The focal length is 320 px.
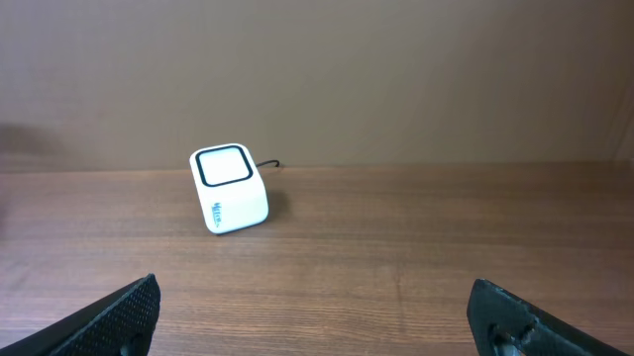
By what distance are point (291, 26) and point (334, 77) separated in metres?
0.11

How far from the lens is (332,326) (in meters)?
0.30

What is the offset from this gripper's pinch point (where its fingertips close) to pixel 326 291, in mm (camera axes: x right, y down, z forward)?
(14, 87, 249)

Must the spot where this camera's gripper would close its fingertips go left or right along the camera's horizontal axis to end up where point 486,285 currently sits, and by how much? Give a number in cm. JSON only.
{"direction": "right", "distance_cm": 4.7}

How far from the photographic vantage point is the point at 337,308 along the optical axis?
1.059 ft

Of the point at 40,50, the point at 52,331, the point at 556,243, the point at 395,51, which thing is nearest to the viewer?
the point at 52,331

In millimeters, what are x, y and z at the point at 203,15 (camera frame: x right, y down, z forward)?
(-182, -268, 527)

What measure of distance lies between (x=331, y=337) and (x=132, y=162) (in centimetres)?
57.0

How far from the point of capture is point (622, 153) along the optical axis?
1.912ft

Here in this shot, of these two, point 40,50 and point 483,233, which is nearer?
point 483,233

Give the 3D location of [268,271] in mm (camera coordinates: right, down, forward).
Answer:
(-53, 111, 377)

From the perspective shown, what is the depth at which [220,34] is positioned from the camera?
1.769 feet

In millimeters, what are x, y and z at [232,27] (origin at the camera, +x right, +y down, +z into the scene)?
(-136, -251, 533)

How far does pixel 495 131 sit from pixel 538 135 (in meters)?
0.08

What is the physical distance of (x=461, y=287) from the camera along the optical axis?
33.9cm

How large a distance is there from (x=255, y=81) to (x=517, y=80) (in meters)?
0.45

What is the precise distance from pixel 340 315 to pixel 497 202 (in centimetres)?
32.1

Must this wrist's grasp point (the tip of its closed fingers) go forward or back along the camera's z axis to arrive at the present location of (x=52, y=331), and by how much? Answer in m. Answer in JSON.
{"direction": "back", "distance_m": 0.033}

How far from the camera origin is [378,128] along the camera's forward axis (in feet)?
1.95

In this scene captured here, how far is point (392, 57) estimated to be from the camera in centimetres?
53.7

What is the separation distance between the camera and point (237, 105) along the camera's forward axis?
59.4cm

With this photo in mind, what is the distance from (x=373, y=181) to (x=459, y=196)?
0.458ft

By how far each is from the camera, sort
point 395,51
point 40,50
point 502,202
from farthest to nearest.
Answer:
point 40,50 > point 395,51 > point 502,202

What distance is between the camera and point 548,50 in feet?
1.69

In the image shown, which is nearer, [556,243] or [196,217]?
[556,243]

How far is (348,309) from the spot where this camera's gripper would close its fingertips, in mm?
250
